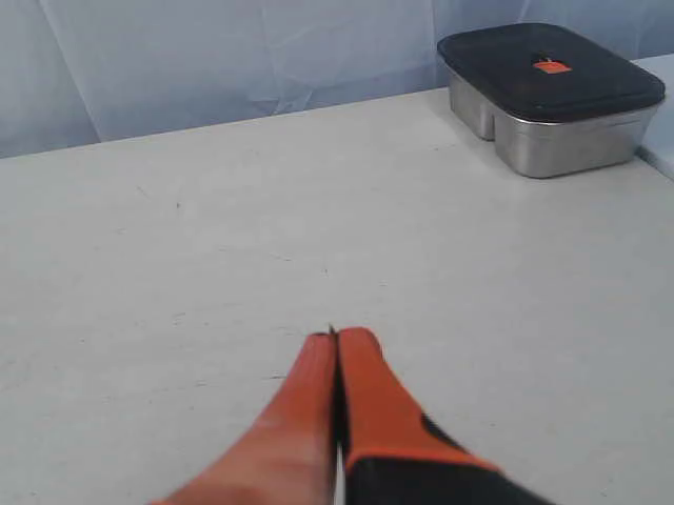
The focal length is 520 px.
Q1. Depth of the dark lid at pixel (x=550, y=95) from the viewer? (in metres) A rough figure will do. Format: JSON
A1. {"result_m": 0.45}

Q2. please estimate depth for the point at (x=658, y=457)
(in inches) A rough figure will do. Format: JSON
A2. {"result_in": 10}

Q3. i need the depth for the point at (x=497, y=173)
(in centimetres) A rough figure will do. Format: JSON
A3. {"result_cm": 50}

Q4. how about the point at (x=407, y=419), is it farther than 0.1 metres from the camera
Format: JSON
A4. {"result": false}

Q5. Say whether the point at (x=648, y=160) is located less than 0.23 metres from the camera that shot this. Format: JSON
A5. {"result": false}

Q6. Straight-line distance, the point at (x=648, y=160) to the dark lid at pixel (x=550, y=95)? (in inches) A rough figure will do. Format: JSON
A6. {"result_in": 5}

